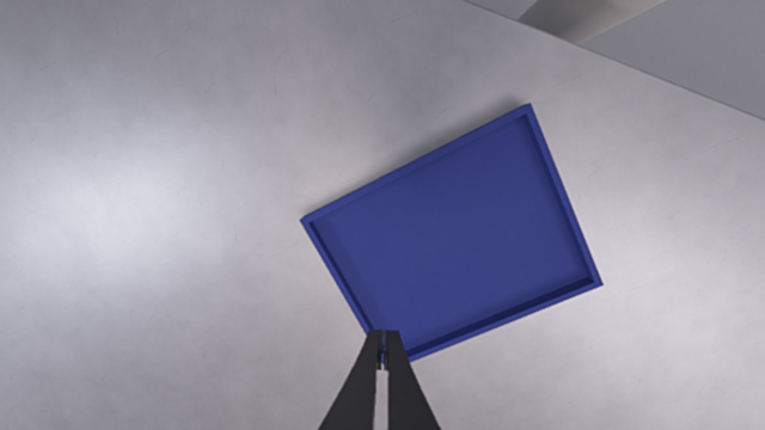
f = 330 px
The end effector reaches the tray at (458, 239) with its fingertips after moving 2.9 in right, 0.0 in up and 6.8 in forward.
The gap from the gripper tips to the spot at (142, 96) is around 13.1 in.
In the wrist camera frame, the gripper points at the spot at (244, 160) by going up.
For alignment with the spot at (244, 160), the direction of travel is left.
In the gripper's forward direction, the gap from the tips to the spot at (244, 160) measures 7.2 in.
